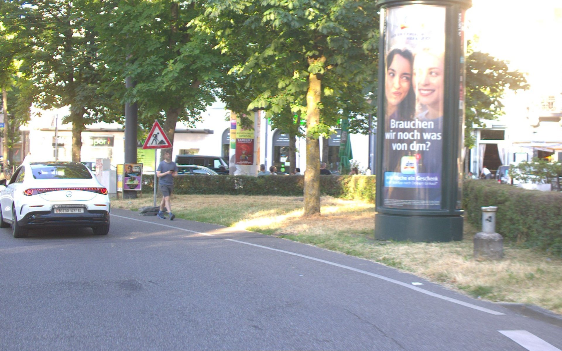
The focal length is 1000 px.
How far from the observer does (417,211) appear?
55.1 feet

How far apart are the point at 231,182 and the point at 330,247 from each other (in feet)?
66.5

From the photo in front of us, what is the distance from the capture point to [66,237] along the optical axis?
1948 cm

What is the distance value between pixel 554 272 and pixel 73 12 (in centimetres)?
2761

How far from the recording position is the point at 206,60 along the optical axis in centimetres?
2837

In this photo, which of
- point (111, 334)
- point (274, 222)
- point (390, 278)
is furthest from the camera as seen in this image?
point (274, 222)

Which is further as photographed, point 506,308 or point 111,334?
point 506,308

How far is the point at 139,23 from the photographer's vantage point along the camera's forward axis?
28989 millimetres

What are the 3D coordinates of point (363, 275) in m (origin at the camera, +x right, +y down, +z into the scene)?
(1.10, 1.34, 13.09)

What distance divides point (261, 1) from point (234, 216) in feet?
21.8

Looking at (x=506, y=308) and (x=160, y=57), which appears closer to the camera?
(x=506, y=308)

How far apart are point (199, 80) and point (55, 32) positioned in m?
9.27

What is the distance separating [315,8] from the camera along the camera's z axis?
62.1 feet

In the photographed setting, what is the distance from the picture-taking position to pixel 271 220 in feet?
73.0

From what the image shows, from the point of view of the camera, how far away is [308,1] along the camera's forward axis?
19.3 m

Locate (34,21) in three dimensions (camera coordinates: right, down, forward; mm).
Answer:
(-8998, -5515, 36980)

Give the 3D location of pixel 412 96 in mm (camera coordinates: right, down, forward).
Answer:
(2247, -1270, 16875)

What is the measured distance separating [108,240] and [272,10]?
642 cm

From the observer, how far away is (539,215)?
589 inches

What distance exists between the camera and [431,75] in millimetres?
16780

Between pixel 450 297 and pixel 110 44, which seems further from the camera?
pixel 110 44

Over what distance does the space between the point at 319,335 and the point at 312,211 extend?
53.5 feet

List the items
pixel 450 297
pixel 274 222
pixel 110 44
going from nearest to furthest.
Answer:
1. pixel 450 297
2. pixel 274 222
3. pixel 110 44
